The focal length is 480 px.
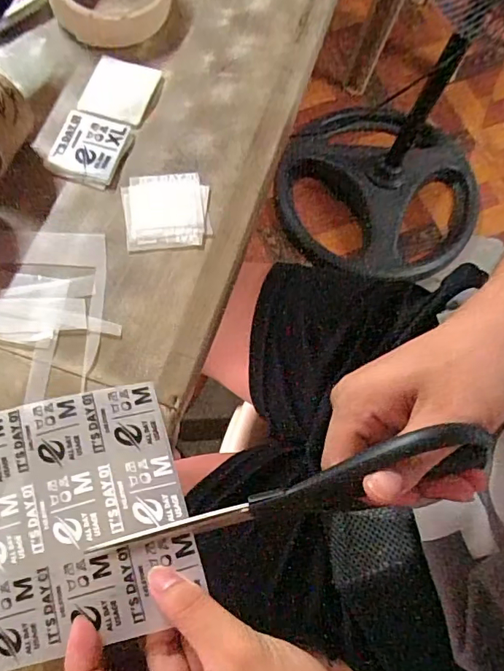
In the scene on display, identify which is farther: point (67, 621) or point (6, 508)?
point (6, 508)

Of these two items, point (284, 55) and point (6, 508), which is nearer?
point (6, 508)

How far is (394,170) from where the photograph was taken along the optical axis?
1.386 metres

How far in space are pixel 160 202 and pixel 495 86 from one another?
1.625m

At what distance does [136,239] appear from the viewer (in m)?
0.309

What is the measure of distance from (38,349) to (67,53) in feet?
0.766

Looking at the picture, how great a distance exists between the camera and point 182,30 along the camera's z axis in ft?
1.322

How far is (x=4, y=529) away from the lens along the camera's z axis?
21.4cm

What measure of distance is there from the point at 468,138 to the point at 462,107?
0.107 meters

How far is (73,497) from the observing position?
222mm

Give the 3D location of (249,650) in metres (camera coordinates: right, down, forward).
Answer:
(-0.002, 0.125, 0.167)

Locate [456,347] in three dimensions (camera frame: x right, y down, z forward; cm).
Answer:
(8.9, 1.2, 24.3)

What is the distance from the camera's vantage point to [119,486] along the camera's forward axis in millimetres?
227

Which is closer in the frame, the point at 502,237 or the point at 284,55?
the point at 284,55

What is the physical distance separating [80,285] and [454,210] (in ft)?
4.254

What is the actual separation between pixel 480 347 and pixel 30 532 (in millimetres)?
232

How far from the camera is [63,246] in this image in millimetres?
301

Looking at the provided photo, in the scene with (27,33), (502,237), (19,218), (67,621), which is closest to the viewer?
(67,621)

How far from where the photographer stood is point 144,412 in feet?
0.840

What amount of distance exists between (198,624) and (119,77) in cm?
35.6

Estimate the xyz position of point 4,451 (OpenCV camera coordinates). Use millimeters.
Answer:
(-135, 64, 234)

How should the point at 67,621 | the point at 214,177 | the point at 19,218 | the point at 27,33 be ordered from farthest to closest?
the point at 27,33 > the point at 214,177 > the point at 19,218 > the point at 67,621

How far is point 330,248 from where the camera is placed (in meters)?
1.333
